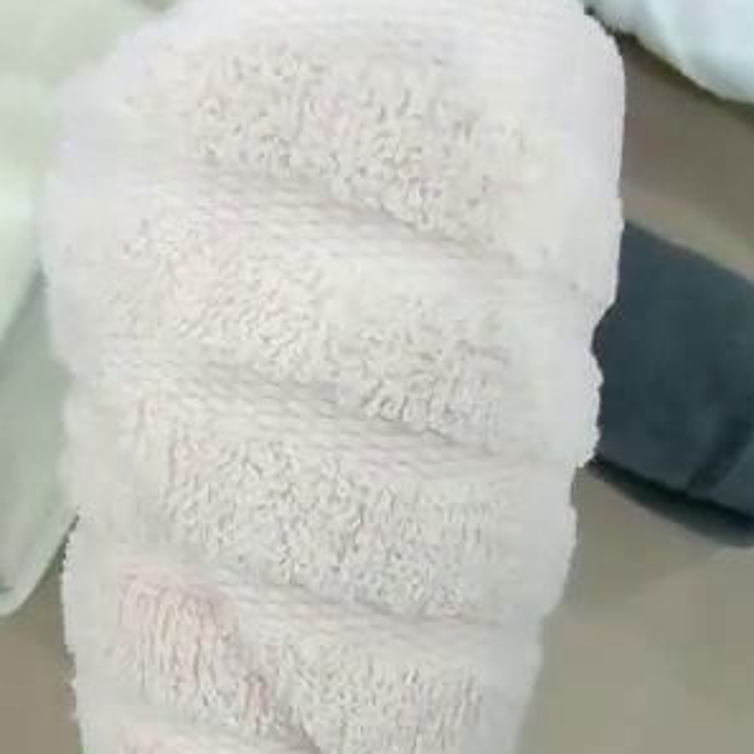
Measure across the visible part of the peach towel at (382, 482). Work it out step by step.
Real span ≈ 5.4 cm
Opposite edges: (65, 474), (570, 487)
Span in pixels = √((570 − 65)² + (487 − 474)²) = 505 px
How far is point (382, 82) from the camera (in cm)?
7.7
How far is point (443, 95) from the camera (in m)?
0.078
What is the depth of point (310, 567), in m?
0.088
